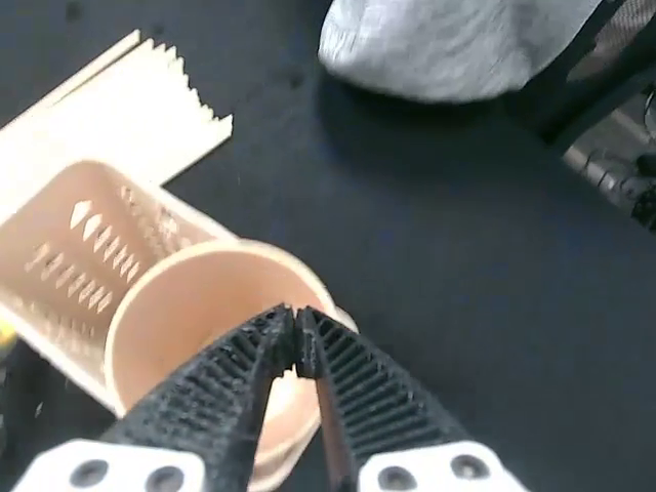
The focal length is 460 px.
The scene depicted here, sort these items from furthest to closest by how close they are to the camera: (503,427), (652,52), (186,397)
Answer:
(652,52)
(503,427)
(186,397)

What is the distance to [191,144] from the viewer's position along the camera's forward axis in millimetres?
384

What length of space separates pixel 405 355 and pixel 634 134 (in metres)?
1.266

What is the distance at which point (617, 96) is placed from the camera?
55.5 centimetres

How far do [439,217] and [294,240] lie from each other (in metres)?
0.125

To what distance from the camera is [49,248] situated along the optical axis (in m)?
0.228

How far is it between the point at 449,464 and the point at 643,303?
40.6cm

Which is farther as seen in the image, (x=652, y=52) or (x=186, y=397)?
(x=652, y=52)

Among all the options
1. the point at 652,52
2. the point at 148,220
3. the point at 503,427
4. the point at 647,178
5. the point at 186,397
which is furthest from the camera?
the point at 647,178

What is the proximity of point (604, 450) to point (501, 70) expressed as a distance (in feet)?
1.060

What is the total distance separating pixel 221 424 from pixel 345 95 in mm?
377

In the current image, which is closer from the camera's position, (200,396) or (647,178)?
(200,396)

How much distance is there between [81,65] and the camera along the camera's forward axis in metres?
0.394

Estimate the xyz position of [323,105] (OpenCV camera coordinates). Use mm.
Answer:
(1, -121, 417)

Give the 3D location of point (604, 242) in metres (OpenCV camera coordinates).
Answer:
(0.248, 0.002, 0.411)

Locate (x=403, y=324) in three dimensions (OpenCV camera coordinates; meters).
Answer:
(0.062, 0.065, 0.356)

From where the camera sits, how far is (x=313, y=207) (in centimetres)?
38.0

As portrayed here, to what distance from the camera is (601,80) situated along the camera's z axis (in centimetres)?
55.2

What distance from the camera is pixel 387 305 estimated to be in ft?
1.179

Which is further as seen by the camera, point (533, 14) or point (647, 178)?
point (647, 178)

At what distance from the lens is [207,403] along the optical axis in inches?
3.69

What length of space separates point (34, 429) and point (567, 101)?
0.649m

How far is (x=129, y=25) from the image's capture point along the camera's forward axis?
416 mm
